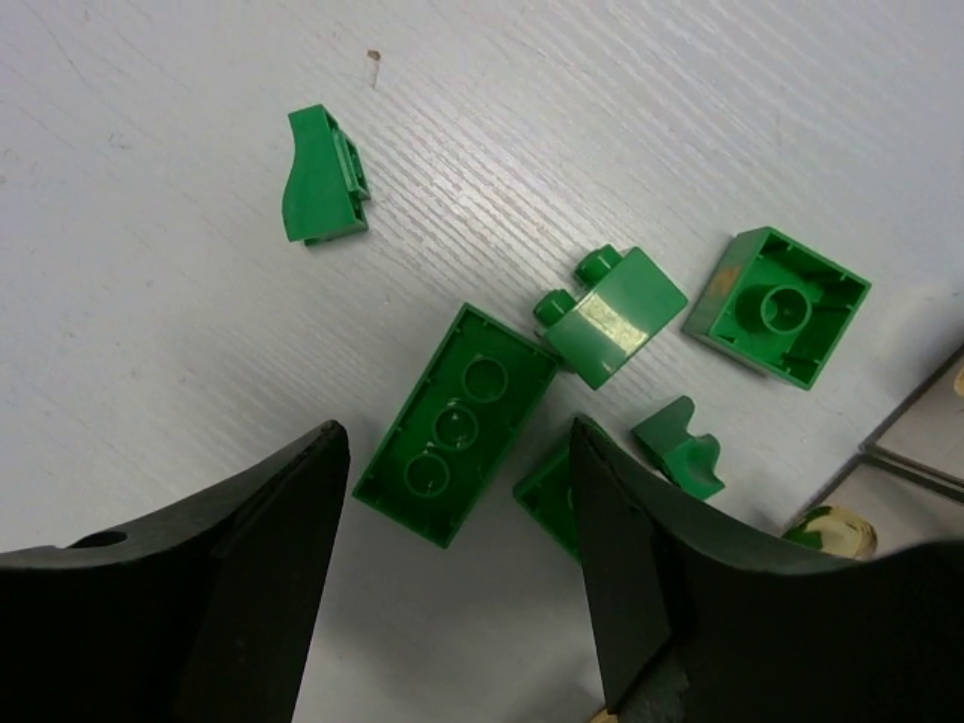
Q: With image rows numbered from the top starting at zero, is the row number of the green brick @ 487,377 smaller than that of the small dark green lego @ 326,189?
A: no
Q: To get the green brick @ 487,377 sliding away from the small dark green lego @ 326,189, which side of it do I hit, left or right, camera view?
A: left
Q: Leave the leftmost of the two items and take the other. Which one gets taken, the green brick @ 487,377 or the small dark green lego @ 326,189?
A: the green brick
